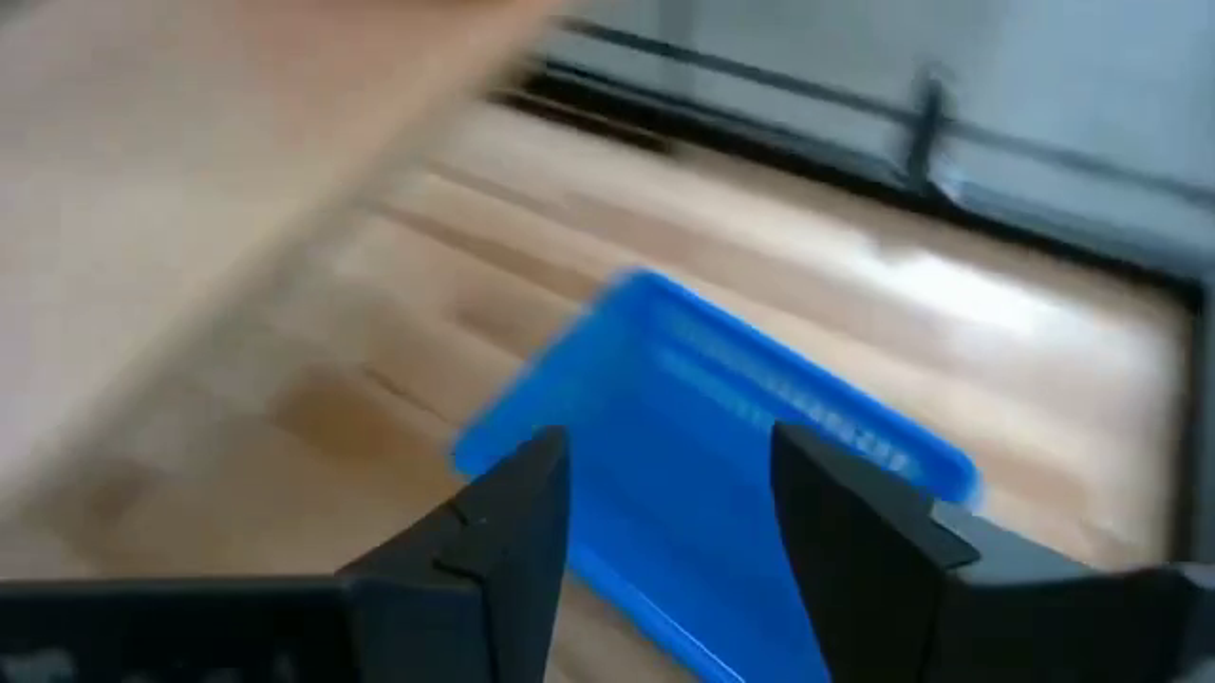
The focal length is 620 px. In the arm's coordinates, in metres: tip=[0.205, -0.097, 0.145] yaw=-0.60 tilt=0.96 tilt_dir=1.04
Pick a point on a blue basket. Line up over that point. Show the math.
Blue basket: at (731, 456)
Where the gripper would land: (686, 620)
Error right in the picture ≈ 0.024 m
Error up in the picture ≈ 0.068 m
Picture right, in the arm's axes = (cos(yaw), sin(yaw)) = (cos(-0.60), sin(-0.60)) = (0.825, -0.565)
Picture up, in the arm's axes = (-sin(yaw), cos(yaw)) = (0.565, 0.825)
Move = error right × picture right + error up × picture up = 0.024 × (0.825, -0.565) + 0.068 × (0.565, 0.825) = (0.058, 0.043) m
Goal = tip + move = (0.205, -0.097) + (0.058, 0.043) = (0.263, -0.054) m
Distance to move = √(0.058² + 0.043²) = 0.072 m
Lined up before moving (within 0.02 m)? 0.072 ≥ 0.02, so no
